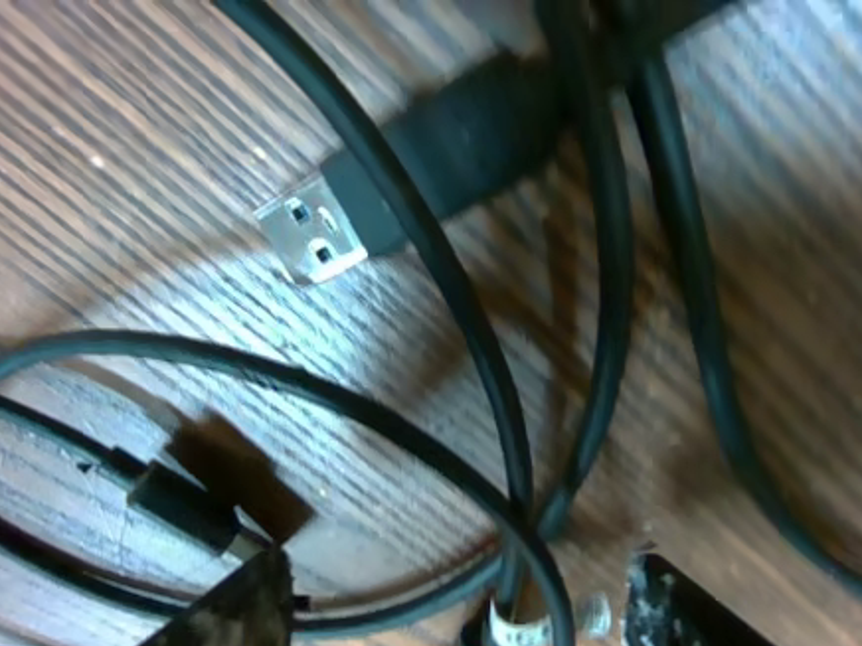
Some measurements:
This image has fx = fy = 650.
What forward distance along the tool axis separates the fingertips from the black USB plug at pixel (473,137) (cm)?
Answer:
Approximately 1.0 cm.
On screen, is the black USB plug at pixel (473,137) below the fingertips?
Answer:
No.
